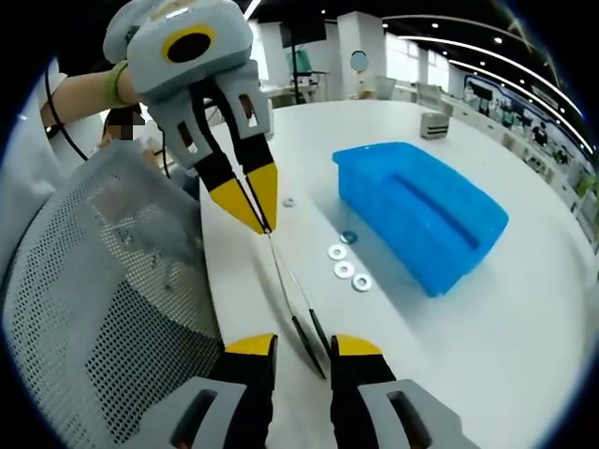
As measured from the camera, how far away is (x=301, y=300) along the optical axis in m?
0.143

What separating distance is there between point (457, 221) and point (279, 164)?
26.1 cm

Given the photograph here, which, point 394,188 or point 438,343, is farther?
point 394,188

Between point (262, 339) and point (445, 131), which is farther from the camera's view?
point (445, 131)

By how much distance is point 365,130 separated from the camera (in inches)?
15.35

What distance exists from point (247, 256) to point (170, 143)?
0.116 m

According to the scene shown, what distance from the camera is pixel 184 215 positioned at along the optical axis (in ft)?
0.718

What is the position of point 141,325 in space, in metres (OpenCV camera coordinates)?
(-0.124, 0.065, 0.104)

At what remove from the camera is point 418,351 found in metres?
0.105

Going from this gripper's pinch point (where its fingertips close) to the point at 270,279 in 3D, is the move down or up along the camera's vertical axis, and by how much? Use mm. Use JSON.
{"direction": "up", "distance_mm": 30}

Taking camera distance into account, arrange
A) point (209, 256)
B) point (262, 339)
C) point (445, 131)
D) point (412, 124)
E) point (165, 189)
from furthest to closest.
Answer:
point (412, 124), point (445, 131), point (165, 189), point (209, 256), point (262, 339)

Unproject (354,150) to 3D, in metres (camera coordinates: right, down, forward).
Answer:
(0.056, -0.098, 0.193)

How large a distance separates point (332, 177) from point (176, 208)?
0.208m

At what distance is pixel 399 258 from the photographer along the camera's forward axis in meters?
0.157

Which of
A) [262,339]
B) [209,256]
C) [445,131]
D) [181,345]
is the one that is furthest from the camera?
[445,131]

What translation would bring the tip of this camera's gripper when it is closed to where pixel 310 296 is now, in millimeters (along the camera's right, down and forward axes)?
(2, -19, 19)

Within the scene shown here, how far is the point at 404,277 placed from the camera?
14.6cm

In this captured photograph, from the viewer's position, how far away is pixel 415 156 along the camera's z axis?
0.666 ft

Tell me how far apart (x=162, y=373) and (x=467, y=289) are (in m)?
0.260

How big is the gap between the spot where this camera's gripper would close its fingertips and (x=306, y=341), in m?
0.008

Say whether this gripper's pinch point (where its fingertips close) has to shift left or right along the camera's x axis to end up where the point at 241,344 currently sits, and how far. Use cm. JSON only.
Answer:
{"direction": "left", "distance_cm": 3.5}

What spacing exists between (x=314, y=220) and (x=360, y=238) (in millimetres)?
51

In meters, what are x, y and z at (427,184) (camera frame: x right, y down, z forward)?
(0.153, -0.068, 0.201)

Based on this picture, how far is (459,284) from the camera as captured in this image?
13.2cm

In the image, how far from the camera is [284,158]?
0.304 metres

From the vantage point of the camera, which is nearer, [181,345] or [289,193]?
[181,345]

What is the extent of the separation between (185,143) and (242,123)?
1.53 inches
